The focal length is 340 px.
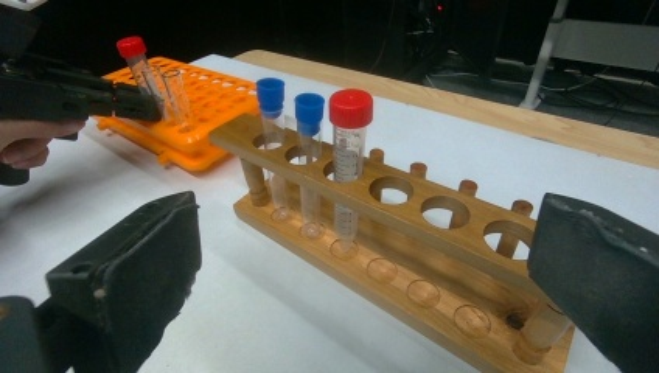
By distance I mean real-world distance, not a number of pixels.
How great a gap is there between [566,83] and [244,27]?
5.280ft

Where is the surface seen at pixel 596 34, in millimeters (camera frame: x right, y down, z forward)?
(1030, -582, 1293)

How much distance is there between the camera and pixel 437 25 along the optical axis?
1813mm

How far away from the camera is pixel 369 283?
0.214 meters

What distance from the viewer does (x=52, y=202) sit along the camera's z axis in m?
0.324

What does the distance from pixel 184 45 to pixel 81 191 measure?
3.746ft

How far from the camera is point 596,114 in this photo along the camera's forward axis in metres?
1.490

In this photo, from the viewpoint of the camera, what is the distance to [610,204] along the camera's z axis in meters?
0.268

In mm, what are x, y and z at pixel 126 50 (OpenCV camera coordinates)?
(-173, -116, 286)

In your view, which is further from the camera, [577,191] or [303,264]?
[577,191]

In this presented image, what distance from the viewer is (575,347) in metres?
0.189

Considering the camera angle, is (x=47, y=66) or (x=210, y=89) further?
(x=210, y=89)

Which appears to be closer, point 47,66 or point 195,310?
point 195,310

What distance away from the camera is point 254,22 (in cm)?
155.3

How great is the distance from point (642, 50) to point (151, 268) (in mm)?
1745

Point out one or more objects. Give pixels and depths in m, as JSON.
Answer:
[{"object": "red-capped tube", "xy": [350, 109], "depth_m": 0.150}, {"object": "wooden rack", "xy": [404, 226], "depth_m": 0.159}]

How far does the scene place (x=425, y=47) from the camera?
5.861ft

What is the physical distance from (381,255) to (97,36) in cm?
118.7
